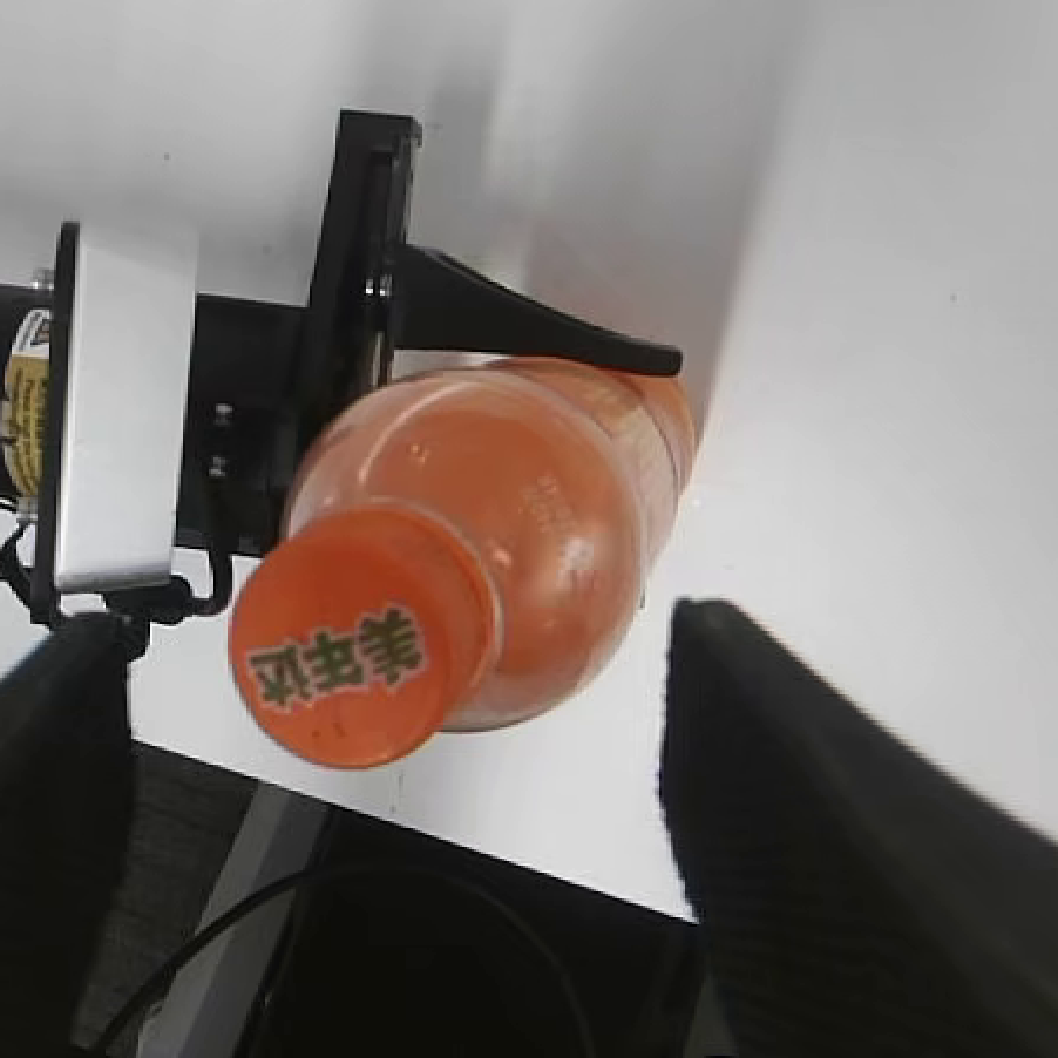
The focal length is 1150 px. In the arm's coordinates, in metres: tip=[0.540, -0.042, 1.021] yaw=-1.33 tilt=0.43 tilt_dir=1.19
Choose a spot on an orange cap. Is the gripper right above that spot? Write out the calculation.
Orange cap: pixel (367, 625)
Where the gripper would land: (434, 654)
Error right in the picture ~ -0.008 m
Error up in the picture ~ 0.003 m
Picture right, in the arm's axes = (cos(yaw), sin(yaw)) = (cos(-1.33), sin(-1.33)) = (0.238, -0.971)
Picture up, in the arm's axes = (-sin(yaw), cos(yaw)) = (0.971, 0.238)
Move = error right * picture right + error up * picture up = -0.008 * (0.238, -0.971) + 0.003 * (0.971, 0.238) = (0.001, 0.008) m
Target = tip + move = (0.540, -0.042) + (0.001, 0.008) = (0.541, -0.034) m
Distance to move = sqrt(0.001**2 + 0.008**2) = 0.008 m
Lined up (within 0.02 m)? 0.008 < 0.02, so yes
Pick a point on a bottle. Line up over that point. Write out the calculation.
Bottle: pixel (482, 517)
Where the gripper would land: (434, 654)
Error right in the picture ~ -0.002 m
Error up in the picture ~ 0.010 m
Picture right, in the arm's axes = (cos(yaw), sin(yaw)) = (cos(-1.33), sin(-1.33)) = (0.238, -0.971)
Picture up, in the arm's axes = (-sin(yaw), cos(yaw)) = (0.971, 0.238)
Move = error right * picture right + error up * picture up = -0.002 * (0.238, -0.971) + 0.010 * (0.971, 0.238) = (0.009, 0.004) m
Target = tip + move = (0.540, -0.042) + (0.009, 0.004) = (0.549, -0.038) m
Distance to move = sqrt(0.009**2 + 0.004**2) = 0.010 m
Lined up already (within 0.02 m)? 0.010 < 0.02, so yes
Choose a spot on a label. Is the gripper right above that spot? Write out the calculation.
Label: pixel (26, 371)
Where the gripper would land: (434, 654)
Error right in the picture ~ -0.140 m
Error up in the picture ~ 0.015 m
Picture right, in the arm's axes = (cos(yaw), sin(yaw)) = (cos(-1.33), sin(-1.33)) = (0.238, -0.971)
Picture up, in the arm's axes = (-sin(yaw), cos(yaw)) = (0.971, 0.238)
Move = error right * picture right + error up * picture up = -0.140 * (0.238, -0.971) + 0.015 * (0.971, 0.238) = (-0.019, 0.140) m
Target = tip + move = (0.540, -0.042) + (-0.019, 0.140) = (0.521, 0.098) m
Distance to move = sqrt((-0.019)**2 + 0.140**2) = 0.141 m
Lined up (within 0.02 m)? 0.141 >= 0.02, so no
